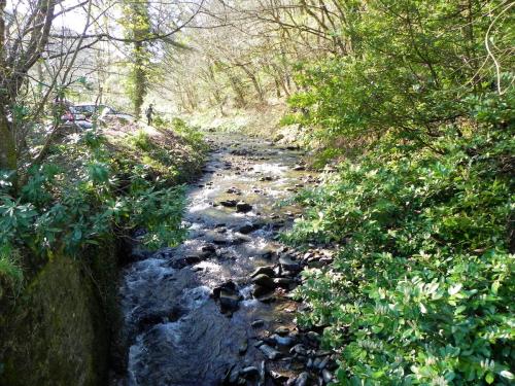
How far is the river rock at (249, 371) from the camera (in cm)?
446.5
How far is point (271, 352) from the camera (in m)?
4.777
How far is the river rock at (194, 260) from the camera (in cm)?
766.4
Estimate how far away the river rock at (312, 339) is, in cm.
486.7
